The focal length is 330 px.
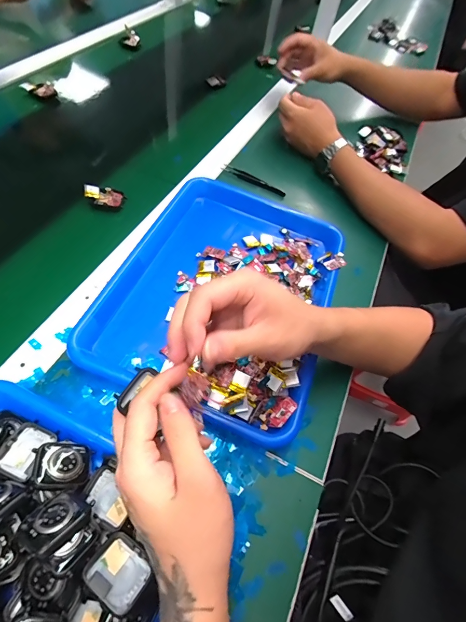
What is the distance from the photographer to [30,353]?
347 millimetres

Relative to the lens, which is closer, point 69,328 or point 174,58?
point 69,328

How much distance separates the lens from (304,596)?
34.3 cm

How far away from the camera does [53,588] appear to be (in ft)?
0.756

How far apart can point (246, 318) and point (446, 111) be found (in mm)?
743

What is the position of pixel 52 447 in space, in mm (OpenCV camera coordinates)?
(-150, 113, 275)

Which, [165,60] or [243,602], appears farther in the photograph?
[165,60]

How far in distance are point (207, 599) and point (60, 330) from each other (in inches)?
11.34

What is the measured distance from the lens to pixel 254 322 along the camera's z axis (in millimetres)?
253

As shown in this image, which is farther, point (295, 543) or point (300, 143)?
point (300, 143)

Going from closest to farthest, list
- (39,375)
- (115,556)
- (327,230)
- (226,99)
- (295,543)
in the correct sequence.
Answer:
1. (115,556)
2. (295,543)
3. (39,375)
4. (327,230)
5. (226,99)

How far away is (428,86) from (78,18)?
0.866m

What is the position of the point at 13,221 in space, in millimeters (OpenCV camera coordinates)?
(-749, -305, 1129)

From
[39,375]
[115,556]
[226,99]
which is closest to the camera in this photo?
[115,556]

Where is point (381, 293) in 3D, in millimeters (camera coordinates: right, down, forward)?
(331, -39, 738)

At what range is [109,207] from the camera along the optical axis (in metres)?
0.474

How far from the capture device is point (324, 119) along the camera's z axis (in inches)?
21.85

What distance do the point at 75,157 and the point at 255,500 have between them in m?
1.213

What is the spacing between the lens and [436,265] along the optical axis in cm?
49.9

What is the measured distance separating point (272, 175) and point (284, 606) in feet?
1.923

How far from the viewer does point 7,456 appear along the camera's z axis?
0.924 ft

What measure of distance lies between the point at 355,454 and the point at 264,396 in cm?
22.5

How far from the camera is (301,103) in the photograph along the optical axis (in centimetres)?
56.5
